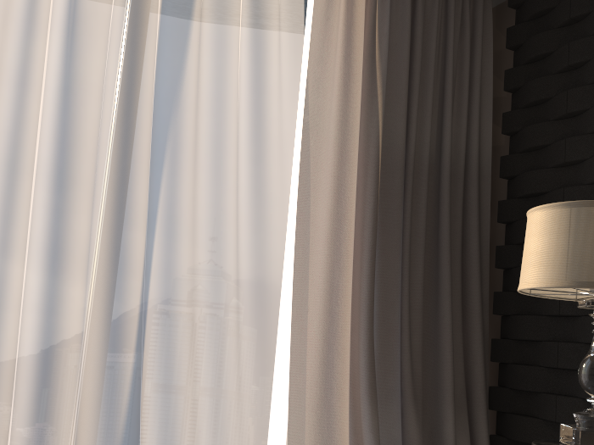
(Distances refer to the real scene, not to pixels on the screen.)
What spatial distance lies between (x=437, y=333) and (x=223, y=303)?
3.08 feet

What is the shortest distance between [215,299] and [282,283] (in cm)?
27

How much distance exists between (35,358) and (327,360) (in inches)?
40.2

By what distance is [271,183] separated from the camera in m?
2.75

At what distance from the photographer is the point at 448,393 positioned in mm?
2900

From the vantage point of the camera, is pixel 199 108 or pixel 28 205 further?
pixel 199 108

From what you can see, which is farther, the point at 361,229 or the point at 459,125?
the point at 459,125

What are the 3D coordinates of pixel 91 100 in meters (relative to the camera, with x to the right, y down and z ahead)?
(-0.64, -0.38, 2.37)

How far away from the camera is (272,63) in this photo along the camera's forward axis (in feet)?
9.12

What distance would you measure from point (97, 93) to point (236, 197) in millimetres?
589

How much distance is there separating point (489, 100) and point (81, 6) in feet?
6.04

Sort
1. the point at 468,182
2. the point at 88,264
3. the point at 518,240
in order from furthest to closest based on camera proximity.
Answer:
the point at 468,182 > the point at 518,240 > the point at 88,264

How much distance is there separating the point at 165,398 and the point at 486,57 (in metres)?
2.10

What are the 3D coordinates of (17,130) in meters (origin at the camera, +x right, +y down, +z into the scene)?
(-0.82, -0.27, 2.27)

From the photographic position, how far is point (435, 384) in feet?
9.76

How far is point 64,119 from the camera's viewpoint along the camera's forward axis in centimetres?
238

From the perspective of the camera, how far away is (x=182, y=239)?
8.30ft

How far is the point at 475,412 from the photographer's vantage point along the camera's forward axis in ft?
9.91

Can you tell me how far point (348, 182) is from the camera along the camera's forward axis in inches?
113

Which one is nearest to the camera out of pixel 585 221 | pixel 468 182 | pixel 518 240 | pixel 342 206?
pixel 585 221

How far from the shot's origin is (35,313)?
7.62ft

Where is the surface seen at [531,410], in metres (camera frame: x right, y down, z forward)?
(0.93, 0.74, 2.89)

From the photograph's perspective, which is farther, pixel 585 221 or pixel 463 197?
pixel 463 197
